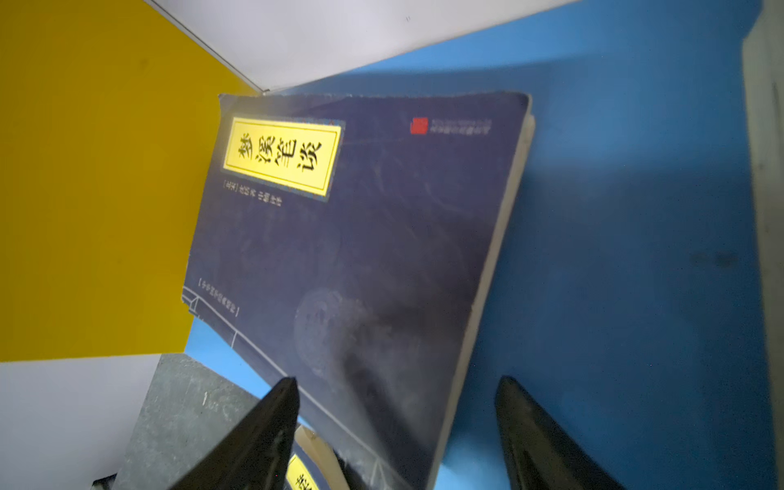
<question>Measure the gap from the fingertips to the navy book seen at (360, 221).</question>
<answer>0.060 m</answer>
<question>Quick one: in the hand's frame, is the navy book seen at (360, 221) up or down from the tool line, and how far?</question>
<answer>up: 0.043 m</answer>
